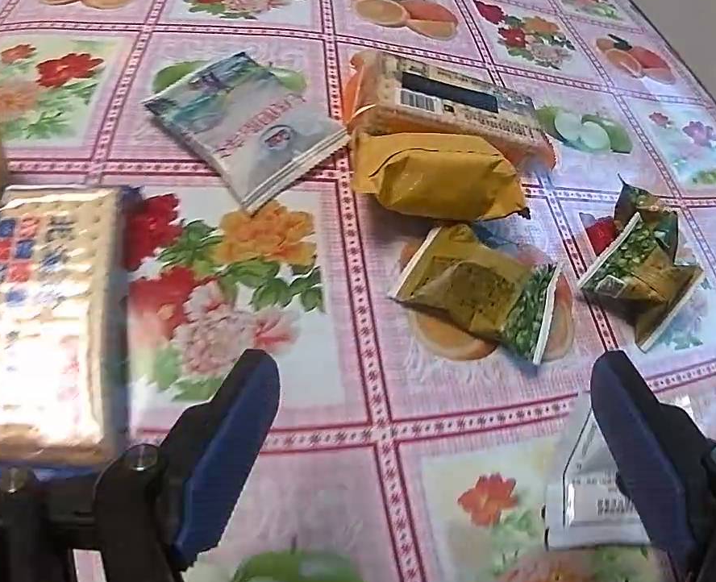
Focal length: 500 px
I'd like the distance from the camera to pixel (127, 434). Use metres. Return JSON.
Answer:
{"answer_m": 0.155}
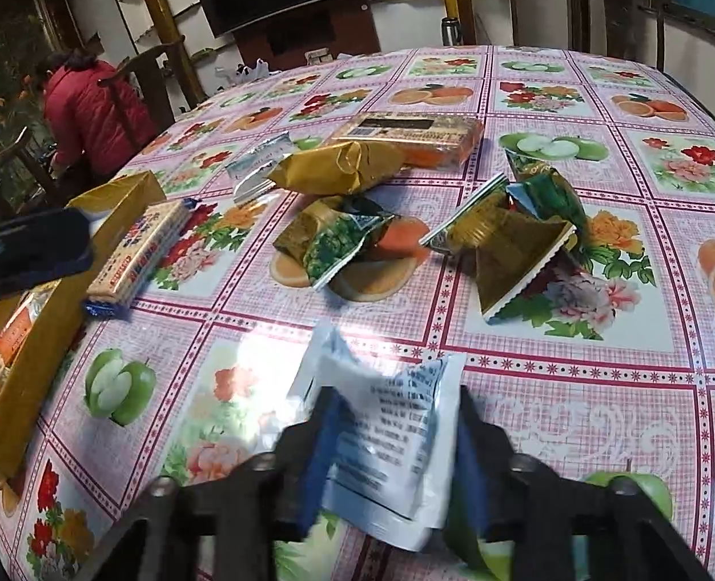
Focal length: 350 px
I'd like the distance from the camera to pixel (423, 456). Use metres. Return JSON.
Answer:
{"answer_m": 0.092}
